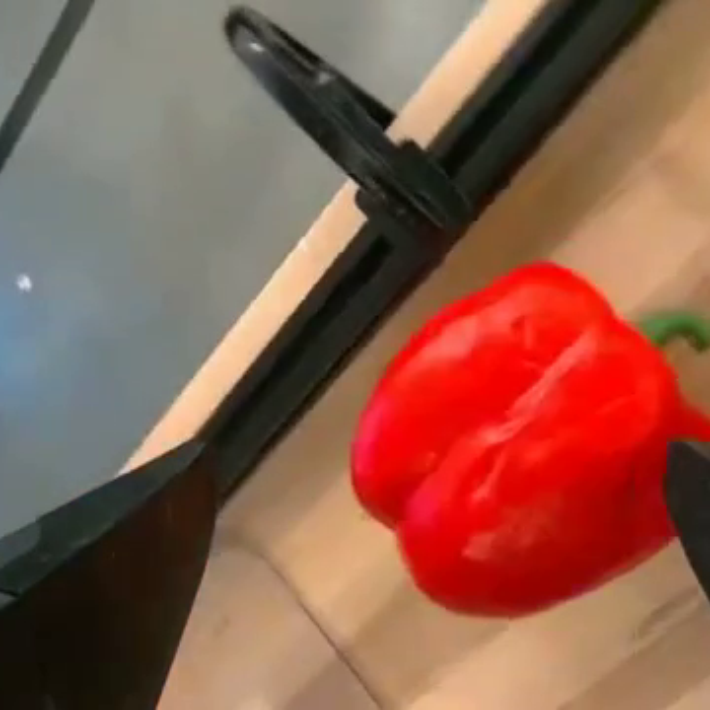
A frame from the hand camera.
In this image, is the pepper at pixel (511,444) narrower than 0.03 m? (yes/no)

no

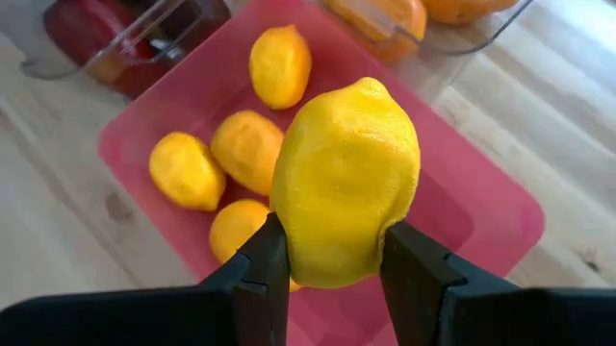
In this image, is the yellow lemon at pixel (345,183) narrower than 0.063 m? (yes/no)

yes

